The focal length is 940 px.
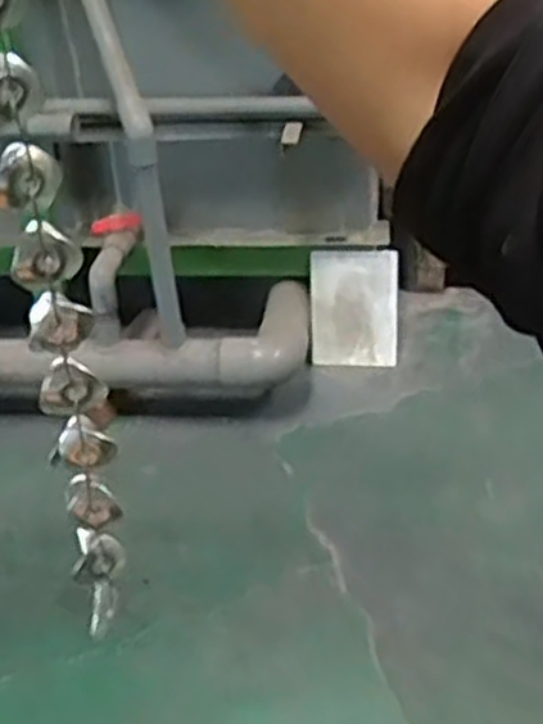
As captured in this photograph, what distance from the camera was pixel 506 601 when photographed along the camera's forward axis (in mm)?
1985

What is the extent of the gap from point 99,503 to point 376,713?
123.0 centimetres

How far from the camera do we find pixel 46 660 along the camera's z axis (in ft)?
5.81

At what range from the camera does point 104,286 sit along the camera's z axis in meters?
2.24

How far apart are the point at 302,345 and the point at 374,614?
0.76m

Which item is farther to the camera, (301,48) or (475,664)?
(475,664)

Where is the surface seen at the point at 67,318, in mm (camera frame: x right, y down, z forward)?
(-116, -25, 542)

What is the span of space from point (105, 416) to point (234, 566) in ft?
2.04

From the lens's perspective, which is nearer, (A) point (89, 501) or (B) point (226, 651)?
(A) point (89, 501)

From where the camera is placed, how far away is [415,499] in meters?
2.35

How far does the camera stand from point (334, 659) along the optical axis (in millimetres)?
1781

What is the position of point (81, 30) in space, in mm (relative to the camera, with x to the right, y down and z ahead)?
(-445, -779, 2160)

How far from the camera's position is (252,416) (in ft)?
7.75

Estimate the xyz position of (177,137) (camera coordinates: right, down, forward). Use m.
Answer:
(-0.228, -0.546, 2.258)

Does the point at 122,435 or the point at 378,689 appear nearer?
the point at 378,689

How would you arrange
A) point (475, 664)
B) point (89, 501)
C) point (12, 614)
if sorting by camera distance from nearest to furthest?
point (89, 501) < point (475, 664) < point (12, 614)

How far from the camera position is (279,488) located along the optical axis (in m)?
2.02

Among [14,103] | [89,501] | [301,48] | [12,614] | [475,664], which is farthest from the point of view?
[12,614]

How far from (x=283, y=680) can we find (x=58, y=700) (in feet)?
1.29

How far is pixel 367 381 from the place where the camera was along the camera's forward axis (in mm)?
2497

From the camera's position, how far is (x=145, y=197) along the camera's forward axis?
211.6 cm

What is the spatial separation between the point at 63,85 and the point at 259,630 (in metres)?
1.37

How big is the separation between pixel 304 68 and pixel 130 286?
2163 mm
